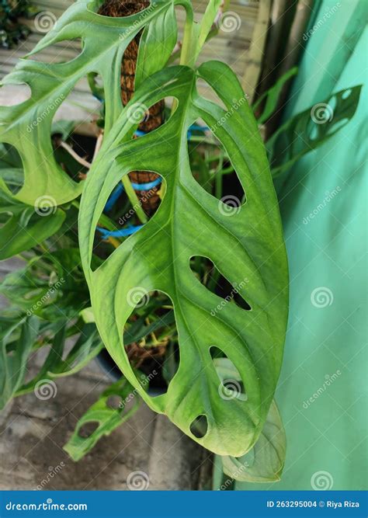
Question: camera to the leaf with holes at (x=188, y=238) distance pls
Use cm. Answer in JSON.
Answer: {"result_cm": 58.4}

Question: What's the as-the-crow-flies distance from the point at (x=1, y=117) to the leaf with holes at (x=188, y=238)? Use cm. Answer in JSON.
Answer: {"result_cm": 20.1}

Question: i need the depth for the point at (x=1, y=117)
Use cm. Answer in JSON.
Answer: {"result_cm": 64.7}

Question: How far is it from the point at (x=144, y=53) over to the point at (x=264, y=185)? Use cm. Answer in JSON.
Answer: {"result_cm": 15.7}

